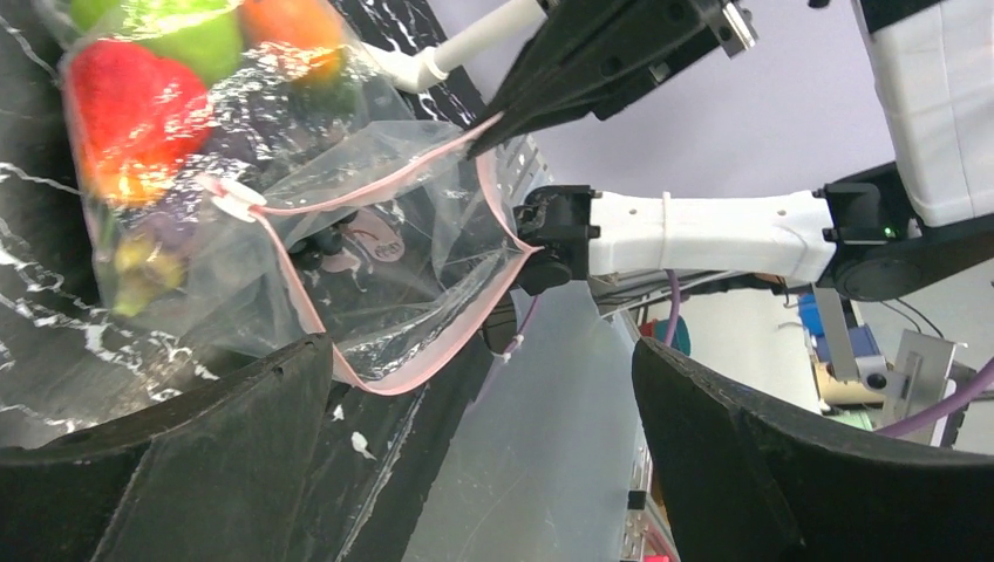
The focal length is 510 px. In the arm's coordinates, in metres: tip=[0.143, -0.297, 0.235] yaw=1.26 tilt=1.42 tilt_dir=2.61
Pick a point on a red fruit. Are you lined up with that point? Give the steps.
Red fruit: at (136, 94)
Where the gripper would land if lowered straight down: (136, 417)
Gap right in the image ≈ -0.066 m
Gap up in the image ≈ 0.131 m
Image right, in the arm's axes = (cos(yaw), sin(yaw)) = (cos(1.26), sin(1.26)) = (0.306, 0.952)
Image up, in the arm's axes = (-sin(yaw), cos(yaw)) = (-0.952, 0.306)
Move = gap right × image right + gap up × image up = -0.066 × (0.306, 0.952) + 0.131 × (-0.952, 0.306) = (-0.145, -0.023) m
New position = tip + move = (0.143, -0.297) + (-0.145, -0.023) = (-0.002, -0.320) m
Length of the move = √((-0.145)² + (-0.023)²) = 0.147 m
Lined up (within 0.02 m)? 0.147 ≥ 0.02, so no
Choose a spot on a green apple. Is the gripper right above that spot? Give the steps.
Green apple: at (188, 29)
Where the gripper would land if lowered straight down: (136, 417)
Gap right in the image ≈ -0.059 m (measured parallel to the ground, though from here the point appears right of the landing spot)
Gap up in the image ≈ 0.173 m
Image right, in the arm's axes = (cos(yaw), sin(yaw)) = (cos(1.26), sin(1.26)) = (0.306, 0.952)
Image up, in the arm's axes = (-sin(yaw), cos(yaw)) = (-0.952, 0.306)
Move = gap right × image right + gap up × image up = -0.059 × (0.306, 0.952) + 0.173 × (-0.952, 0.306) = (-0.183, -0.003) m
New position = tip + move = (0.143, -0.297) + (-0.183, -0.003) = (-0.040, -0.300) m
Length of the move = √((-0.183)² + (-0.003)²) = 0.183 m
Lined up (within 0.02 m)? 0.183 ≥ 0.02, so no
